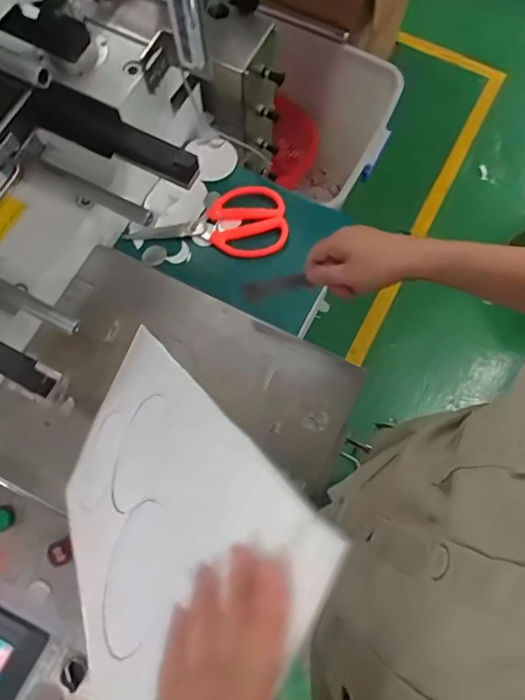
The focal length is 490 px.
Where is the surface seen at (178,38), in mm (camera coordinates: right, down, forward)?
(-91, -337, 530)

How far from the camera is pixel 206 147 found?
2.309 feet

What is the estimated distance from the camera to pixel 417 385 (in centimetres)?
147.3

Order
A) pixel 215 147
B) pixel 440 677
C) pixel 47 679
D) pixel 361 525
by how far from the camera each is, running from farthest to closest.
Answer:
pixel 215 147
pixel 47 679
pixel 361 525
pixel 440 677

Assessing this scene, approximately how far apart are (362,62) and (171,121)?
84.9 centimetres

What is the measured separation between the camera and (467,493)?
25.3 centimetres

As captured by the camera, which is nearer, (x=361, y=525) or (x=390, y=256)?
(x=361, y=525)

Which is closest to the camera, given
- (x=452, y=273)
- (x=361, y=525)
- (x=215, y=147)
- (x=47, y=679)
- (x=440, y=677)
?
(x=440, y=677)

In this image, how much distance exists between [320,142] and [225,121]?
2.779ft

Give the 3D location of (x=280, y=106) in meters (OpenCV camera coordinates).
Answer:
(0.053, -0.707, 1.420)

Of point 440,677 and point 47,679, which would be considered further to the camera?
point 47,679

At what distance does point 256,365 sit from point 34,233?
0.324m

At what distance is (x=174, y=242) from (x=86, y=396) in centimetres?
23.9

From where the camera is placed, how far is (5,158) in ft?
1.850

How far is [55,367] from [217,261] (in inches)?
9.77

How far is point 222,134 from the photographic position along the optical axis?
72.6cm

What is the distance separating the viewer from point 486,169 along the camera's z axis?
164.5 cm

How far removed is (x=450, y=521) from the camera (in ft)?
0.837

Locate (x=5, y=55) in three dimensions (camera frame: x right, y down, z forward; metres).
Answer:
(-0.236, -0.271, 0.451)

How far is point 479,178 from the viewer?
164.6cm

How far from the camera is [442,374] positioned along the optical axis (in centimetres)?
148.3
